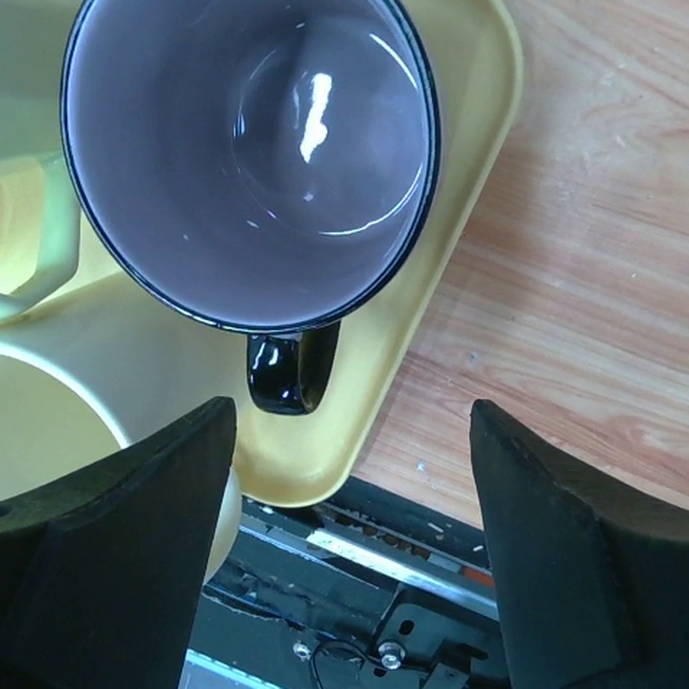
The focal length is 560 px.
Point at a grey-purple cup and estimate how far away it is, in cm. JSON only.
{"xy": [253, 139], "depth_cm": 20.0}
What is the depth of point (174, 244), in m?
0.149
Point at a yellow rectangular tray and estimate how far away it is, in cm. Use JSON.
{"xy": [294, 460], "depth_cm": 25.5}
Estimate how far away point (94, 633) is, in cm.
7.5
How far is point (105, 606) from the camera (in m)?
0.078
